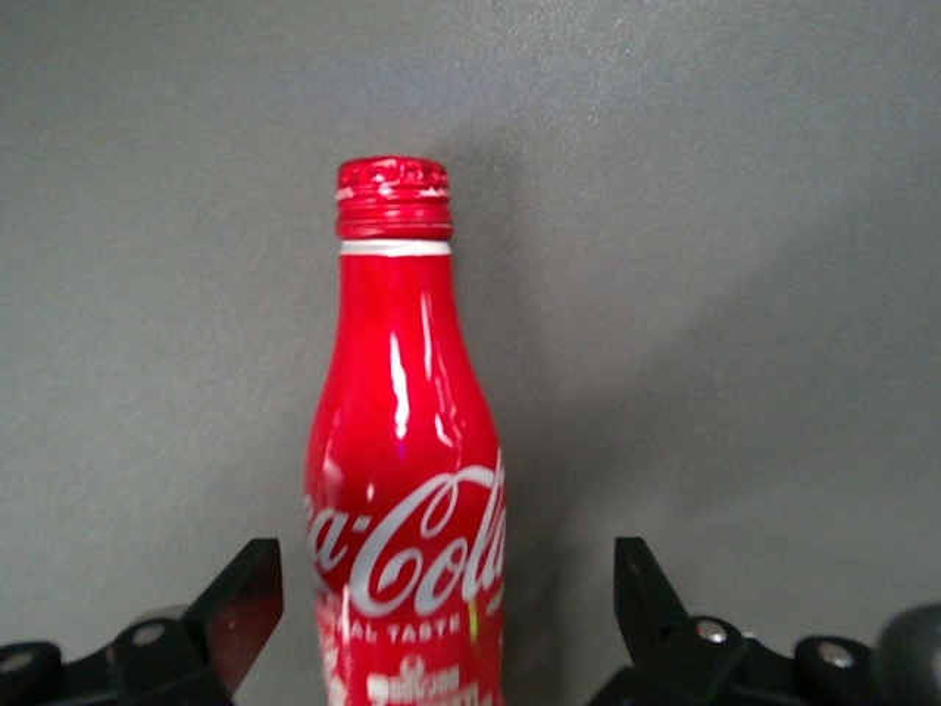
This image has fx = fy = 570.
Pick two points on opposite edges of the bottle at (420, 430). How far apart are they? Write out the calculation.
Actual size ≈ 4.2 cm
Endpoints: (312, 430), (494, 430)
Apparent size = 494 − 312 = 182 px
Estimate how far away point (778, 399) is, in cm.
16.7
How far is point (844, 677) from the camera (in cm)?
8.3
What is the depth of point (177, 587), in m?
0.18
